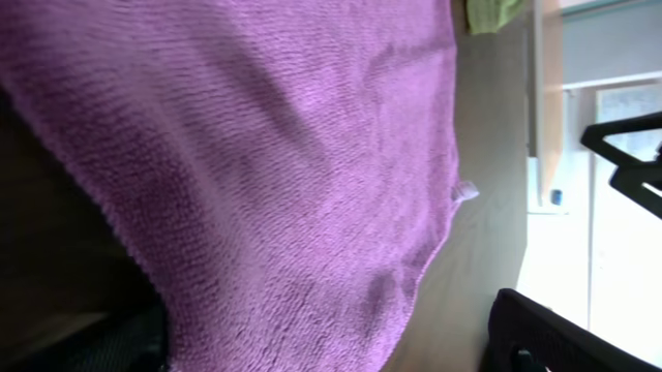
depth reading for the surface at [41, 72] = 6.8 cm
depth reading for the surface at [236, 165] = 11.2 cm
depth reading for the surface at [39, 26] = 6.8 cm
